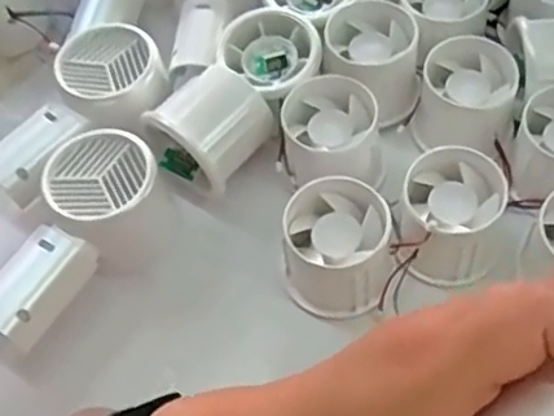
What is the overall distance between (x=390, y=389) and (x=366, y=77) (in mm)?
229

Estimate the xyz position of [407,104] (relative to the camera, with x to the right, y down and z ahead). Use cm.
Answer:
(7.4, -5.9, 44.0)

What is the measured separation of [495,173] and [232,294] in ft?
0.503

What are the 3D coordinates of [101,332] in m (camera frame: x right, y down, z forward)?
(-0.089, 0.063, 0.410)

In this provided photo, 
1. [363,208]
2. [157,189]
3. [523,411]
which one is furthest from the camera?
[157,189]

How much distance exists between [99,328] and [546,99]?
0.858 feet

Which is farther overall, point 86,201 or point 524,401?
point 86,201

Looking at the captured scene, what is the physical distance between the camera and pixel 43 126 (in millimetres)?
427

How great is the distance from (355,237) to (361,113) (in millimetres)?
74

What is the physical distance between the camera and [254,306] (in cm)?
42.2

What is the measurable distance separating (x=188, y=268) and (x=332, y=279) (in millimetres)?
94

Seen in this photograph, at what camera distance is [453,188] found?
1.267 ft

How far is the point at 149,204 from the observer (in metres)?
0.427

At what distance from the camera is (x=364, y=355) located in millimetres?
243

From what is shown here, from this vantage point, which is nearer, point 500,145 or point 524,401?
point 524,401

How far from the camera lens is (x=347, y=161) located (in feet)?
1.316

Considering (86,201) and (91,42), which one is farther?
(91,42)

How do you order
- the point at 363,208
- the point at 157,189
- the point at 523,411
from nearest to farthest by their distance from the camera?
the point at 523,411
the point at 363,208
the point at 157,189

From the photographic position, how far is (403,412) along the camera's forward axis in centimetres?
22.5

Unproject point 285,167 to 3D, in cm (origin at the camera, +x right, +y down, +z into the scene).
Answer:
(0.5, -2.1, 42.0)

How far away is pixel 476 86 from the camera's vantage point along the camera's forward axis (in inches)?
16.34

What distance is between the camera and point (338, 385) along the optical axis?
0.241 metres

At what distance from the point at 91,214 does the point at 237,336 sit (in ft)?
0.323
